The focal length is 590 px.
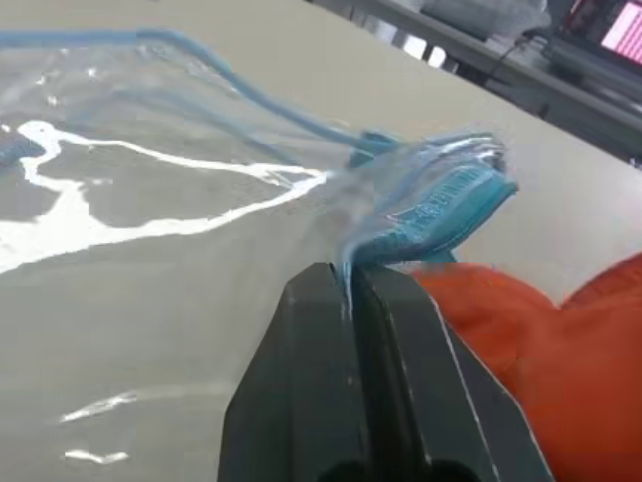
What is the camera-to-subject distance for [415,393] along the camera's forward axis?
0.064 meters

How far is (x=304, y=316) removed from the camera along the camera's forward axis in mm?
74

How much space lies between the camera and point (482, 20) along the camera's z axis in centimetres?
119.3

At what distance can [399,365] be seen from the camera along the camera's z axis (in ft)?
0.220

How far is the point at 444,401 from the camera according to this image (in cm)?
6.3

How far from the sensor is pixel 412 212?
0.102 m

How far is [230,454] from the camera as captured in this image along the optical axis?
0.063 m

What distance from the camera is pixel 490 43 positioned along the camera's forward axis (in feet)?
3.811

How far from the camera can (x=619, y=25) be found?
1.134 m
